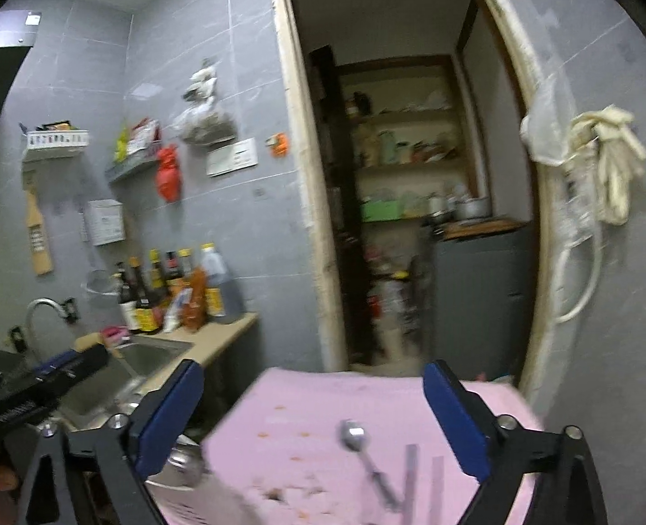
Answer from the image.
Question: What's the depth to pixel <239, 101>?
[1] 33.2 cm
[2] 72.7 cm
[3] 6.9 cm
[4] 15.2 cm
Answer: [2] 72.7 cm

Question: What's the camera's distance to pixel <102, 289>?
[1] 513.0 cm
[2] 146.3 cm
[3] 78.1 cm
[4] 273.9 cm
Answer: [3] 78.1 cm

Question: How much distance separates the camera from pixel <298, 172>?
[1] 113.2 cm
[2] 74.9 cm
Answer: [2] 74.9 cm

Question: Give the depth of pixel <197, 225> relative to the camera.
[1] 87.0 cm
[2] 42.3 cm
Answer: [1] 87.0 cm

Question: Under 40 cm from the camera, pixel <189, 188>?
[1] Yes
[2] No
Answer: [2] No

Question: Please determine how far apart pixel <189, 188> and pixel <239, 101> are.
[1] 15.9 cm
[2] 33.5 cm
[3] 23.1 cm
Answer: [2] 33.5 cm

